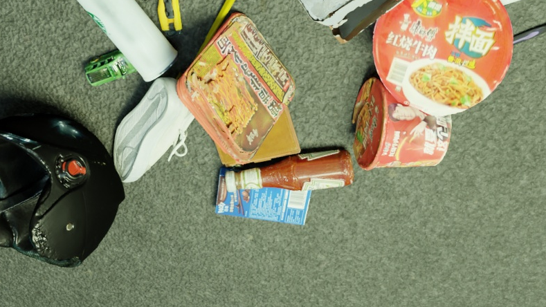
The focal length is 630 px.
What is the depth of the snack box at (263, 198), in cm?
109.0
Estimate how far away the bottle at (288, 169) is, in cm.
103.3
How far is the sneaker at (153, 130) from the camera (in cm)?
101.7
